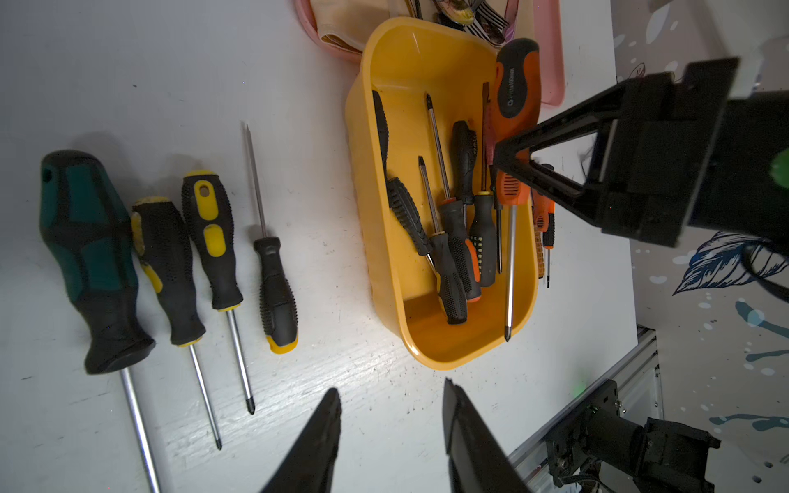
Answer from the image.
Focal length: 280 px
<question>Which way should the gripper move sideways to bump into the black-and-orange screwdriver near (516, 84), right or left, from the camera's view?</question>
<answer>Right.</answer>
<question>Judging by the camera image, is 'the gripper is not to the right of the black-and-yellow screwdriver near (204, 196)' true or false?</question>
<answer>False.</answer>
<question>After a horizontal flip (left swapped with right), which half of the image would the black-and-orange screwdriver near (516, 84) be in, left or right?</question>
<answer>Left.</answer>
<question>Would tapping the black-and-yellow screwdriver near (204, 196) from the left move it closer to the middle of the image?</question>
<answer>Yes.</answer>
